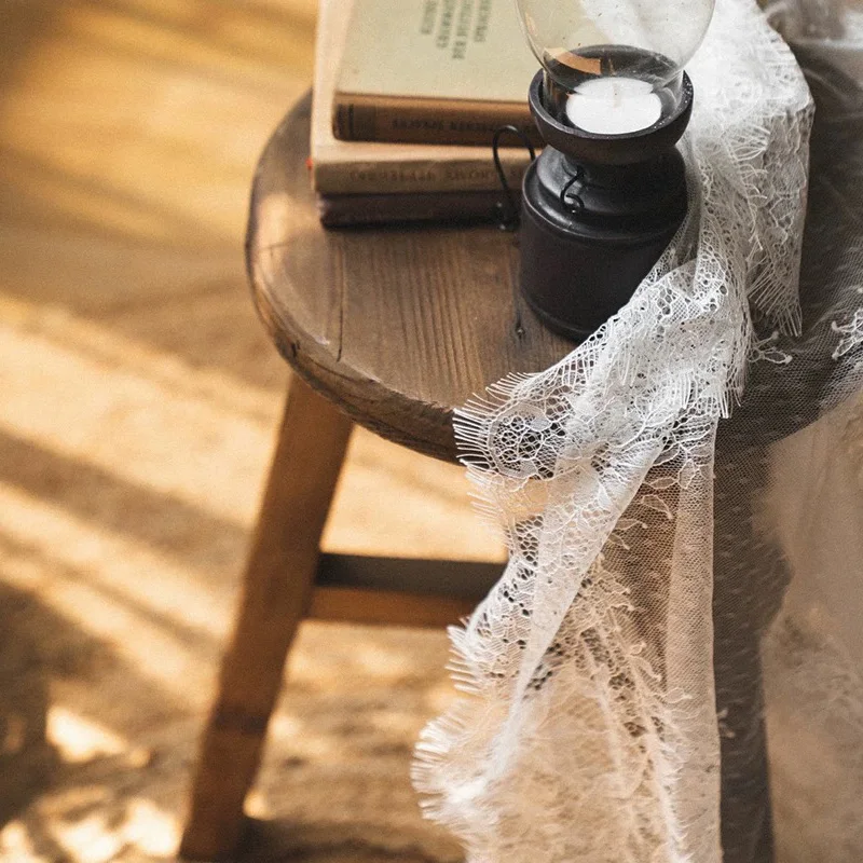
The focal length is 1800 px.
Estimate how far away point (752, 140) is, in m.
0.723
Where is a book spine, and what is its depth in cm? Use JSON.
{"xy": [413, 176], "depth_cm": 78.3}
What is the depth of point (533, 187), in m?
0.715
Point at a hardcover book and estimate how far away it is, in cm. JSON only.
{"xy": [412, 207], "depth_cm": 79.3}
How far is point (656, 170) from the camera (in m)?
0.705
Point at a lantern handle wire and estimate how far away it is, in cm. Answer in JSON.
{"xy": [510, 200], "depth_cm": 78.3}
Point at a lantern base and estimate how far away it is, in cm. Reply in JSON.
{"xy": [598, 216], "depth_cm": 70.0}
